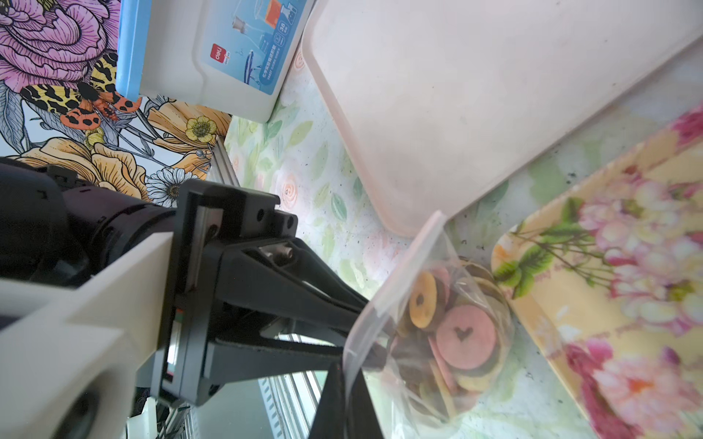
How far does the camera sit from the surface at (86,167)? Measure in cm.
46.7 centimeters, roughly.
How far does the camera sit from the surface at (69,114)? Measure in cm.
41.4 centimeters, roughly.
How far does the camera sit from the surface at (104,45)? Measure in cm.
38.9 centimeters, roughly.
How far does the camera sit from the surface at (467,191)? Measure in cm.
18.0 centimeters, roughly.
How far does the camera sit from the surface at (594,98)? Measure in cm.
13.6 centimeters, roughly.
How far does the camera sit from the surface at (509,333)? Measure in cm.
14.8 centimeters, roughly.
